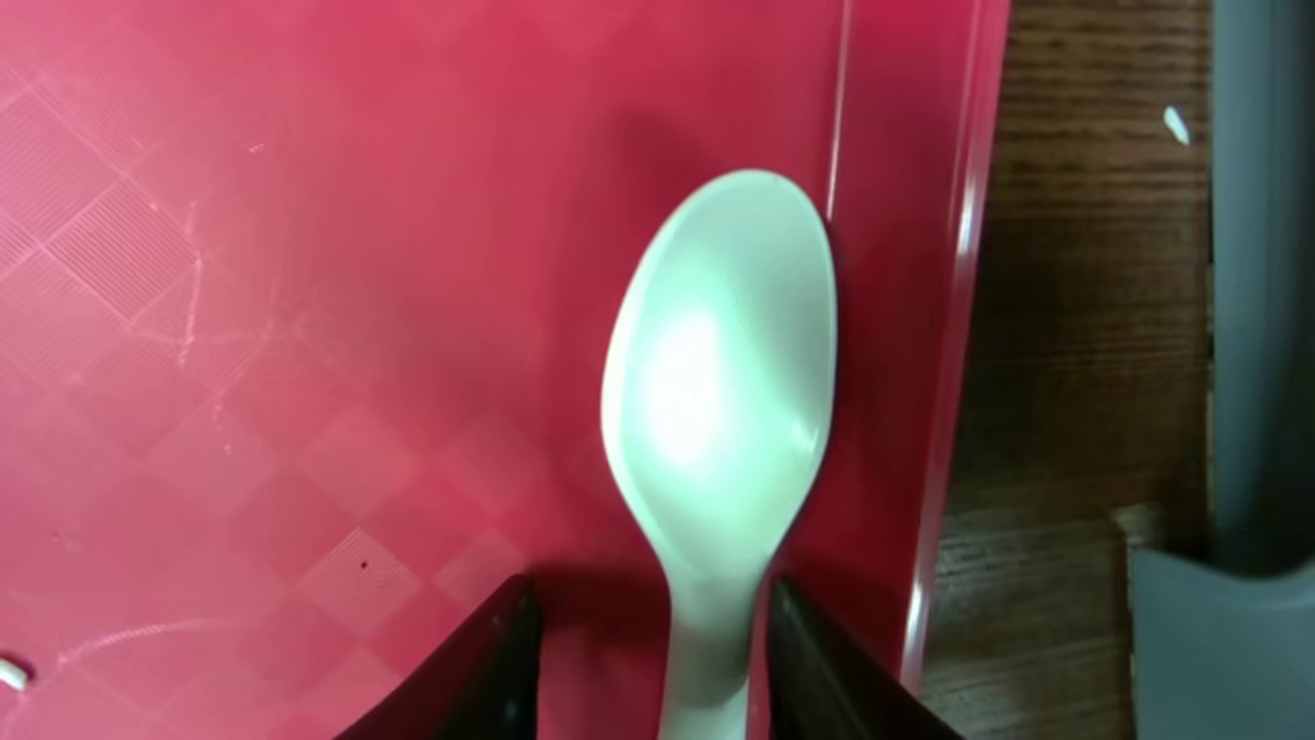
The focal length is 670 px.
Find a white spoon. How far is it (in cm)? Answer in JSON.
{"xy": [720, 373], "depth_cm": 8.8}
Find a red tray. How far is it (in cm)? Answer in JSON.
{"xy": [340, 192], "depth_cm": 8.4}
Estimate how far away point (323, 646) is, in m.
0.092
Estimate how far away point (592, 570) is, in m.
0.098
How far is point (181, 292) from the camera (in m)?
0.081
